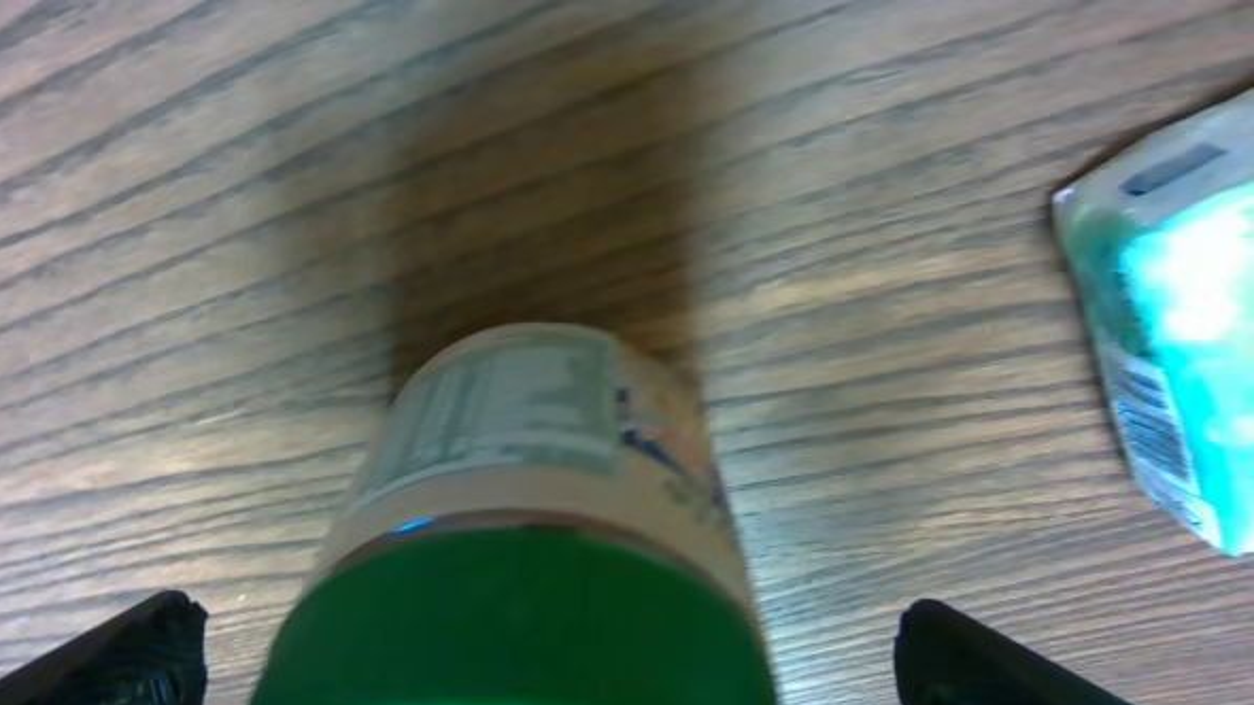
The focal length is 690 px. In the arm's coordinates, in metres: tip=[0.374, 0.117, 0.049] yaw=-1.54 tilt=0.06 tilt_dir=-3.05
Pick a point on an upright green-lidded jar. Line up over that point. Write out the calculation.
Upright green-lidded jar: at (534, 574)
Spot straight below the gripper: (568, 423)
Offset right in the picture ≈ -0.003 m
Offset up in the picture ≈ 0.024 m (measured in the arm's xy plane; from this camera angle, the point appears below the landing spot)
Picture right, in the arm's axes = (cos(yaw), sin(yaw)) = (cos(-1.54), sin(-1.54)) = (0.031, -1.000)
Picture up, in the arm's axes = (-sin(yaw), cos(yaw)) = (1.000, 0.031)
Move = offset right × picture right + offset up × picture up = -0.003 × (0.031, -1.000) + 0.024 × (1.000, 0.031) = (0.024, 0.004) m
Target = tip + move = (0.374, 0.117) + (0.024, 0.004) = (0.398, 0.121) m
Distance to move = √(0.024² + 0.004²) = 0.024 m
Lined up before moving (within 0.02 m)? 0.024 ≥ 0.02, so no
